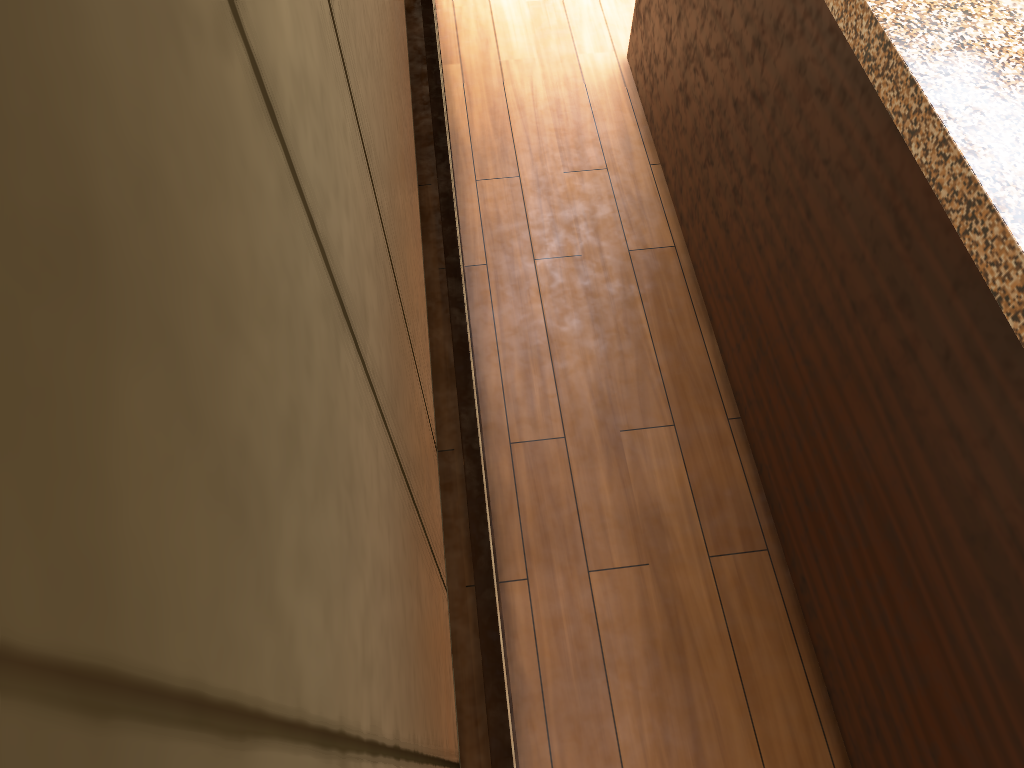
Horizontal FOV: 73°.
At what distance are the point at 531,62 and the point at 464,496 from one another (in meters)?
1.52

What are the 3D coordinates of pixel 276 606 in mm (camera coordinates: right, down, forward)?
(-108, 102, 317)

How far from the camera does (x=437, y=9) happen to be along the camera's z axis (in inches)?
96.02

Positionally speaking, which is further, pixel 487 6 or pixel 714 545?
pixel 487 6

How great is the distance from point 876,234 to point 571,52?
1.60 metres

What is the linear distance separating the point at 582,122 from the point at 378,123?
1.25 meters

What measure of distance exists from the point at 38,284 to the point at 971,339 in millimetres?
976

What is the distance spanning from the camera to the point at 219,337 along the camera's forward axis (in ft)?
0.92

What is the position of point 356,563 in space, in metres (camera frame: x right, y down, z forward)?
(-0.115, 0.133, 0.515)

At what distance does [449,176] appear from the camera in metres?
1.97

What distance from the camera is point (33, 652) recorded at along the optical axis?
14.9cm

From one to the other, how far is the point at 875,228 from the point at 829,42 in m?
0.32

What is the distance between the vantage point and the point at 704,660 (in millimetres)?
1378

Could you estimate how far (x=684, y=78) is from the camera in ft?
5.83

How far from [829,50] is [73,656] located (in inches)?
50.04

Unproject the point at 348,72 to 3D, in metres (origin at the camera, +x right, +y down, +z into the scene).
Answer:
(-0.180, -0.342, 0.763)

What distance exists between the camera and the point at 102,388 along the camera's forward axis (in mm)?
188

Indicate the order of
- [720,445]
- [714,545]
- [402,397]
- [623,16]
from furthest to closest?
[623,16]
[720,445]
[714,545]
[402,397]

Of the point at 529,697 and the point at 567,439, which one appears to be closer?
the point at 529,697

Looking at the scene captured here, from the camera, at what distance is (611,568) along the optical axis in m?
1.47

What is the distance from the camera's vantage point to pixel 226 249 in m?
0.30

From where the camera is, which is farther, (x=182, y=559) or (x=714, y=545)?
(x=714, y=545)

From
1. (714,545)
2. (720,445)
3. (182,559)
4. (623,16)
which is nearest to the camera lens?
(182,559)
